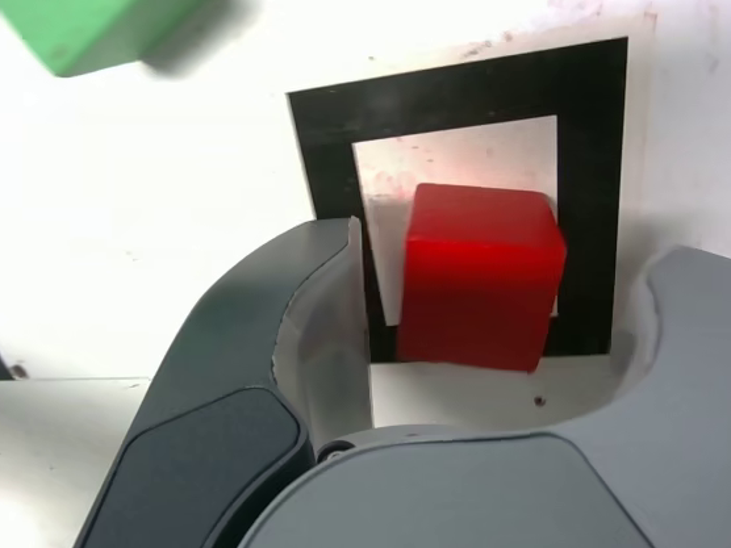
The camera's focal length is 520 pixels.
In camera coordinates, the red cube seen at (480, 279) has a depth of 13 cm.
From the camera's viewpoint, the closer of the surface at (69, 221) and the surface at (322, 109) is the surface at (322, 109).
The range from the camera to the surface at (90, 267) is 20 cm.
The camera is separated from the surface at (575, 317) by 18 cm.
